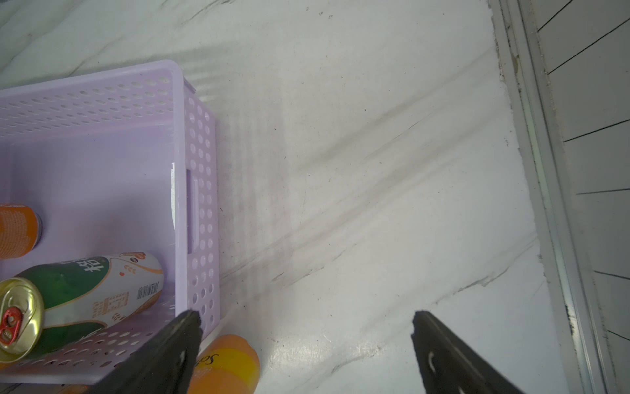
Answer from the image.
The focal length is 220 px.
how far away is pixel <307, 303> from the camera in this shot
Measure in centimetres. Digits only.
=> 24.4
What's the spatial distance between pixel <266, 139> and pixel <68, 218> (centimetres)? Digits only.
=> 28.0
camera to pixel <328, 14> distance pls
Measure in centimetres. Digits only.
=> 26.9
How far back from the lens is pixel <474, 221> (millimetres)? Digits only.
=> 230
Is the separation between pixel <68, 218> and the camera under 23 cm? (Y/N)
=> N
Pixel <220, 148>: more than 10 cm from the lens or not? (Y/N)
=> Y
